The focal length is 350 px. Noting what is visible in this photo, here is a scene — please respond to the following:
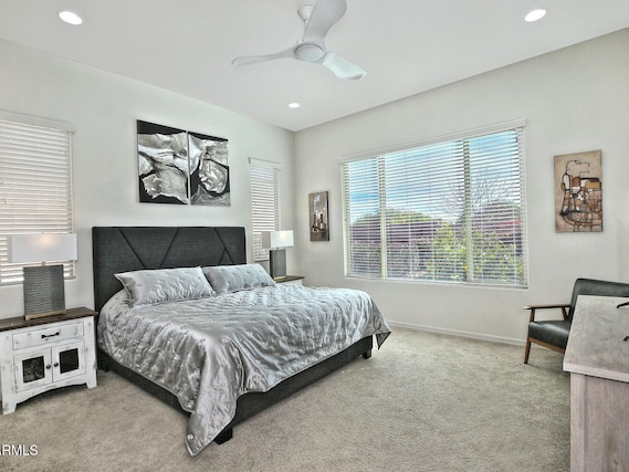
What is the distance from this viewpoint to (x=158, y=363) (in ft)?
8.56

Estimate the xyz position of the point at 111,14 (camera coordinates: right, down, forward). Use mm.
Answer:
(-1622, -1763, 2743)

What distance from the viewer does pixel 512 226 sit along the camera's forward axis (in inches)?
155

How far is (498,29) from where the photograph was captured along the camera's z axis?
3148mm

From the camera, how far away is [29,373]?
2775 mm

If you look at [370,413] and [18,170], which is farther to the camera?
[18,170]

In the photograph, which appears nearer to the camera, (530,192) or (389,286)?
(530,192)

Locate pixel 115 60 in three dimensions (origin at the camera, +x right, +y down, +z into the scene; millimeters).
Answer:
(-1999, -1766, 3458)

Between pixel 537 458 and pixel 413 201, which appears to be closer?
pixel 537 458

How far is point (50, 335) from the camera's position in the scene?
290 cm

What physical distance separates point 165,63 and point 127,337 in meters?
2.72

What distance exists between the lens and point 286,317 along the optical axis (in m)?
2.81

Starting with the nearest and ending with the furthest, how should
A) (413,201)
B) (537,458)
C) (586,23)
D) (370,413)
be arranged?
(537,458)
(370,413)
(586,23)
(413,201)

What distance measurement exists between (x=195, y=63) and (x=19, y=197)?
211 cm

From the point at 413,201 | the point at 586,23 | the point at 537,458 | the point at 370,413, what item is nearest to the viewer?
the point at 537,458

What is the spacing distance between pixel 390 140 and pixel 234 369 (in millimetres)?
3785

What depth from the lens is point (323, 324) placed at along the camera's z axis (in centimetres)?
305

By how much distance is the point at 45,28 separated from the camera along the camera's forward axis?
9.47ft

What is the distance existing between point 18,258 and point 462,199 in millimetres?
4532

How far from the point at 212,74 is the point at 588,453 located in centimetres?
422

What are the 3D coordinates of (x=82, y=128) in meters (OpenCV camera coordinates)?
(-2.42, -1.12, 3.58)

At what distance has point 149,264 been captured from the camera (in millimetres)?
3987

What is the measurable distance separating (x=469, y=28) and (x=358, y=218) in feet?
9.26
